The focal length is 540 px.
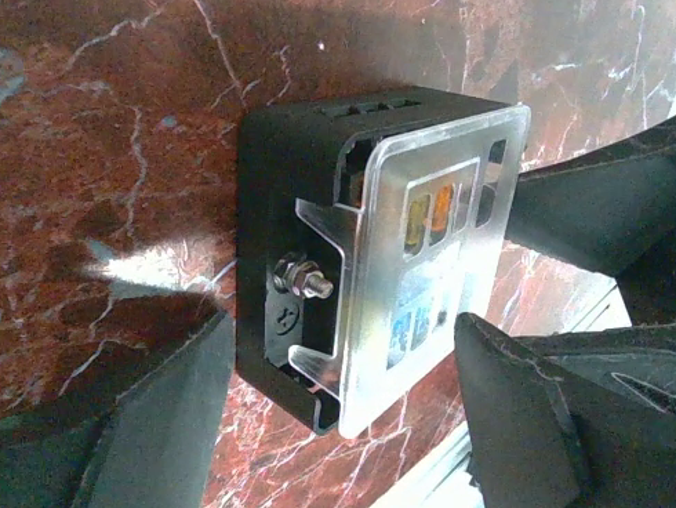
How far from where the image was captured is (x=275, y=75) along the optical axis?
134 mm

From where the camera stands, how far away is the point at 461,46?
0.197 meters

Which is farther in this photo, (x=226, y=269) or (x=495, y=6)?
(x=495, y=6)

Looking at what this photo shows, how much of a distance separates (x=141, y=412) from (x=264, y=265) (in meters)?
0.057

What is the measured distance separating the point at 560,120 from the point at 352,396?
237 mm

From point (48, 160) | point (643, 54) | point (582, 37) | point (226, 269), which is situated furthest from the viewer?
point (643, 54)

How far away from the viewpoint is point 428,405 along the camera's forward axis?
1.002 ft

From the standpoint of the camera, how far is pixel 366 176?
11.5 centimetres

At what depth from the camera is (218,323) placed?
136 millimetres

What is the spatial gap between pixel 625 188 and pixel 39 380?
190 mm

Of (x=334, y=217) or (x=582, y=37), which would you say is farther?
(x=582, y=37)

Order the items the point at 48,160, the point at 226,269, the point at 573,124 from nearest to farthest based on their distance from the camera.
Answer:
1. the point at 48,160
2. the point at 226,269
3. the point at 573,124

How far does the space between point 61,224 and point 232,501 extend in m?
0.123

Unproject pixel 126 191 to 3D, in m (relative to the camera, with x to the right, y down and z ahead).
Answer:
(-0.044, -0.013, 0.114)

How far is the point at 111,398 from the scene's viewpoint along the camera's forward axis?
0.087 meters

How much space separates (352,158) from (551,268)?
0.333m

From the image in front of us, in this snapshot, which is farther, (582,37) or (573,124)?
(573,124)

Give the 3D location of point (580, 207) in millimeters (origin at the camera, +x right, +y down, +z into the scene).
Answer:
(90, -17, 198)

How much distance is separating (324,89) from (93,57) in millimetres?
66

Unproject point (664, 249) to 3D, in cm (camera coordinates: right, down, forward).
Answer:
(12.5, -0.2, 20.3)

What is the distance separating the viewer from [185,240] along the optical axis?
13.1cm

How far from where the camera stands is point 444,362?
0.986 feet

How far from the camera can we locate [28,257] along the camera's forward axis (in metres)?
0.103
